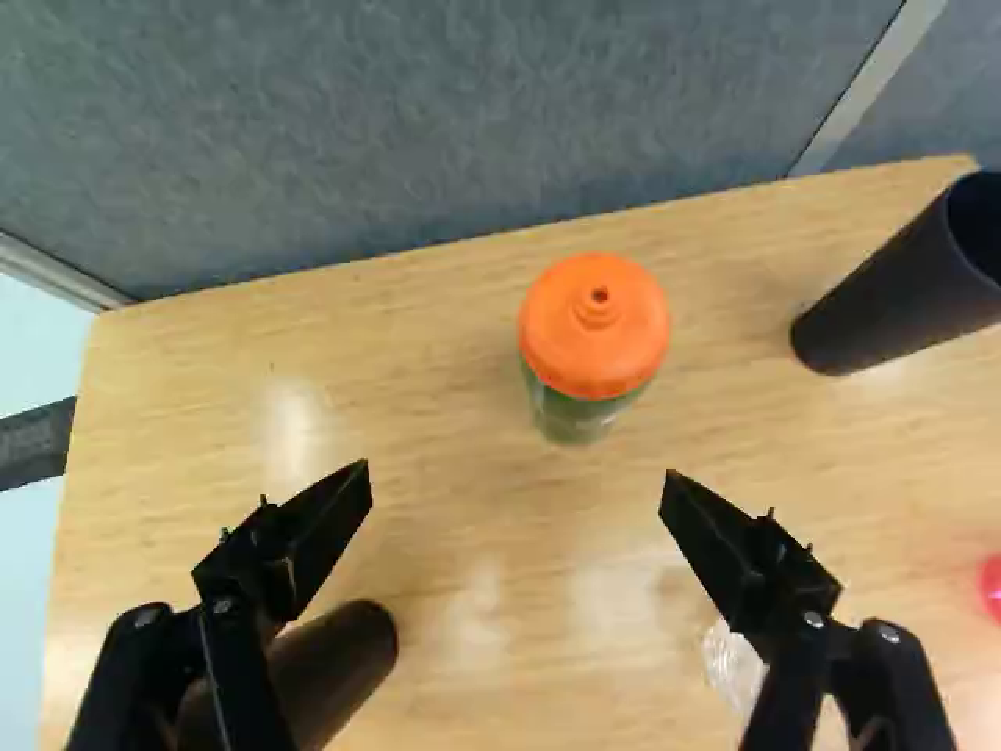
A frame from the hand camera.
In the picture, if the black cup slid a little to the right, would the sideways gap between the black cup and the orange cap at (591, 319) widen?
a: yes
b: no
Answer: a
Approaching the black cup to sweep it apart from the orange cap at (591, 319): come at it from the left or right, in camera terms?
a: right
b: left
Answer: b
